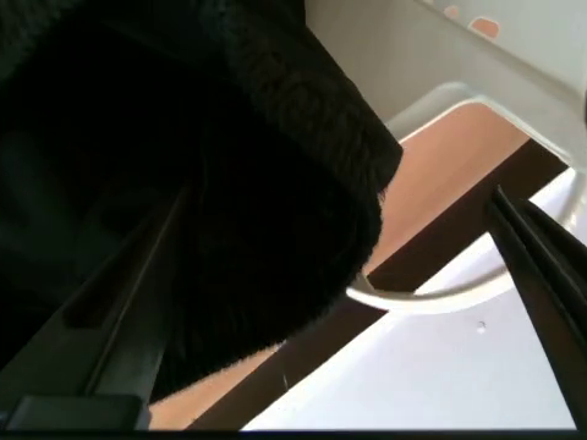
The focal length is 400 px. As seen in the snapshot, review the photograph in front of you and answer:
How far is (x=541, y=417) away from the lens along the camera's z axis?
468 mm

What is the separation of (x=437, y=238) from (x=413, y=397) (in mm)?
263

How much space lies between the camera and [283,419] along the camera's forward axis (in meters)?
0.728

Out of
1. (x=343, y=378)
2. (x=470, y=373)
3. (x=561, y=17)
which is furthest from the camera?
(x=343, y=378)

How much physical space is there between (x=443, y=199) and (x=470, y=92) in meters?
0.504

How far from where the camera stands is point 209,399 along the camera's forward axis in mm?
796

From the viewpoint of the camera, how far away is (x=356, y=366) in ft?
2.259

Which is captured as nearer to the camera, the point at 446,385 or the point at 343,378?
the point at 446,385

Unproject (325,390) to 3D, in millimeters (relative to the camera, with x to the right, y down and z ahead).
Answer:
(61, 308, 712)

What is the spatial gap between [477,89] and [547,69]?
34 mm

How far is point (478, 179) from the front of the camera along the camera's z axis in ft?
2.239

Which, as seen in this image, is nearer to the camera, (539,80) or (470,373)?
(539,80)

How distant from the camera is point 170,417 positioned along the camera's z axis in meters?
0.820

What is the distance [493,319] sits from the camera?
56.4 cm

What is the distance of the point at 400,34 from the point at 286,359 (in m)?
0.660

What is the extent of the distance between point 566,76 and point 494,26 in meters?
0.056

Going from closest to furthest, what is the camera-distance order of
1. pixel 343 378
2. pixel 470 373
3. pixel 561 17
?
1. pixel 561 17
2. pixel 470 373
3. pixel 343 378

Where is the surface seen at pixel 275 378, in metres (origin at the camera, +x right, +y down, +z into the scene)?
(-0.032, 0.309, 0.774)

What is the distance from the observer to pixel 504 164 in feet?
2.165

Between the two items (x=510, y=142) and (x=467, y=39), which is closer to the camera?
(x=467, y=39)

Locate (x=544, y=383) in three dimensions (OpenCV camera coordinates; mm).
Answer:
(319, 207, 482)

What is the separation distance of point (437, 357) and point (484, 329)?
0.084 m

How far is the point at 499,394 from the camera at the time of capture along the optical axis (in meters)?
0.513
